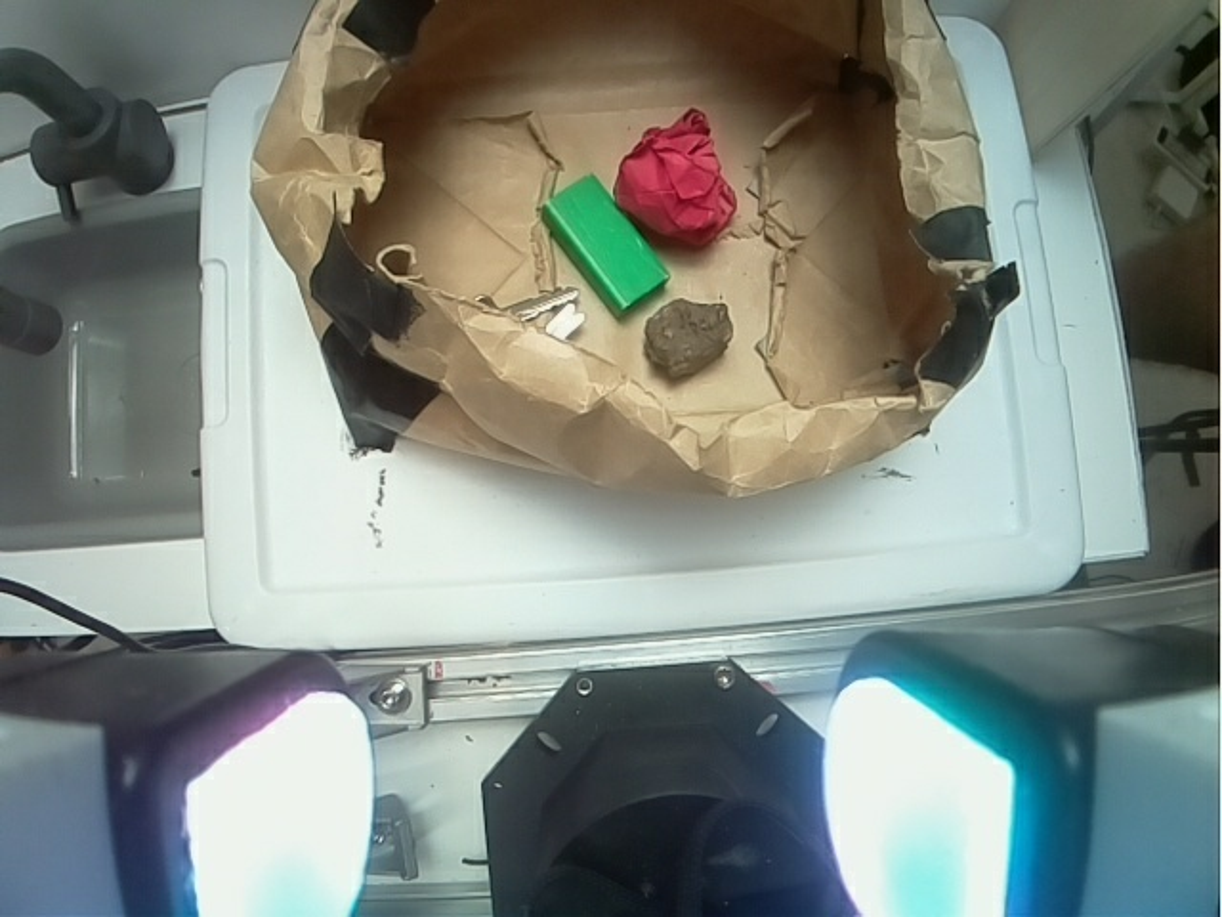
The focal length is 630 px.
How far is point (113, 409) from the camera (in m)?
0.304
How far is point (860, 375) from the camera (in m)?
0.285
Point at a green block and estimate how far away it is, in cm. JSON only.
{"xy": [583, 218], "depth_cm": 28.4}
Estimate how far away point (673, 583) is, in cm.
28.0
